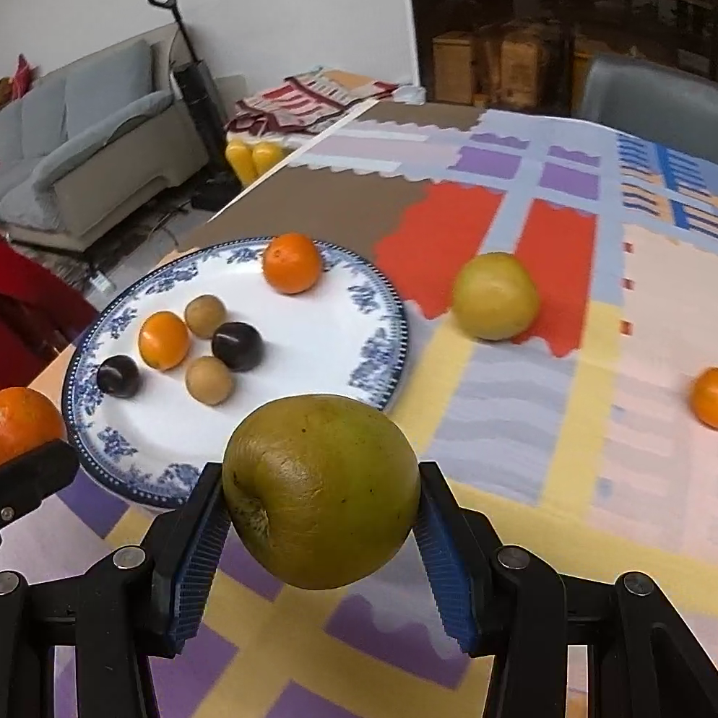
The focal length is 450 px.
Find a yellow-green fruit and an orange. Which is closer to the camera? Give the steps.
Yellow-green fruit: pixel (319, 473), depth ≈ 8.9 cm
Orange: pixel (291, 261), depth ≈ 27.6 cm
Depths: 8.9 < 27.6
Closer: yellow-green fruit
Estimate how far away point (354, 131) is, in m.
0.505
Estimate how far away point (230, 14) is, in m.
1.437
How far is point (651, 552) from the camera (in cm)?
14.5
